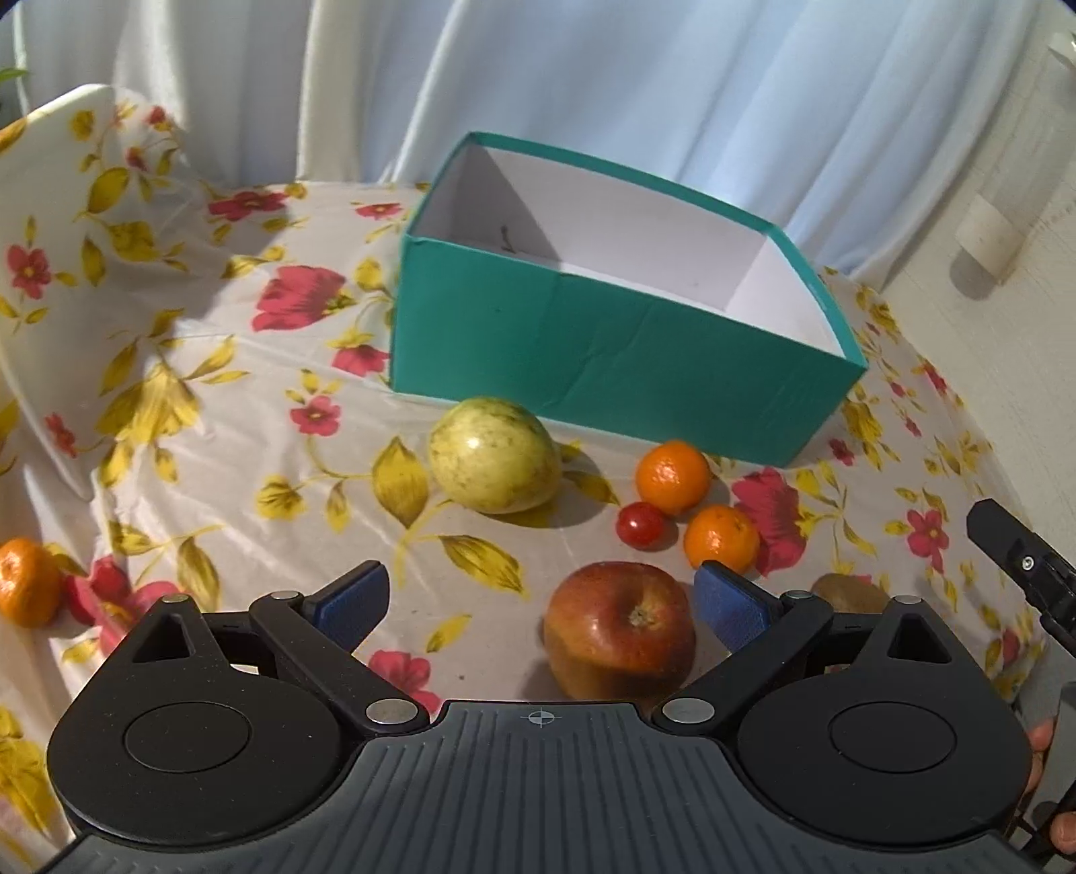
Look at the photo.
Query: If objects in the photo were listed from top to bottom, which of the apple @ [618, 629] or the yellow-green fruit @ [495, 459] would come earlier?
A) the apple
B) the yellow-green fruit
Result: B
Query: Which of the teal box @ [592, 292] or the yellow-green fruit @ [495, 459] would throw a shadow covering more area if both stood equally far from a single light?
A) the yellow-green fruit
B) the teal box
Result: B
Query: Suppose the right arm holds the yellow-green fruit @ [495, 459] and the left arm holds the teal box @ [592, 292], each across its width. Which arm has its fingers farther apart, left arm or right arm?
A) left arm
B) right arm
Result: A
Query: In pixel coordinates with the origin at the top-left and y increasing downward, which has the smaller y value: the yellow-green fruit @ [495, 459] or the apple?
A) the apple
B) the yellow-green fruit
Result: B
